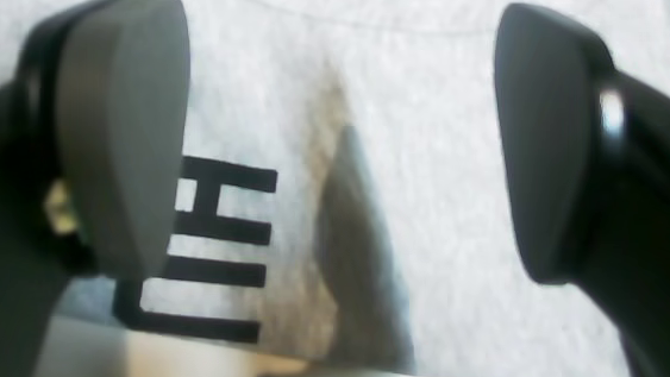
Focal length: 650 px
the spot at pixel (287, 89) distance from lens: 171 mm.
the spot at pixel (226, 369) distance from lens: 171 mm.
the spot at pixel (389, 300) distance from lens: 180 mm.
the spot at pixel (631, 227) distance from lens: 80 mm.
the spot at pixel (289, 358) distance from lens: 175 mm.
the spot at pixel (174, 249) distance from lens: 166 mm.
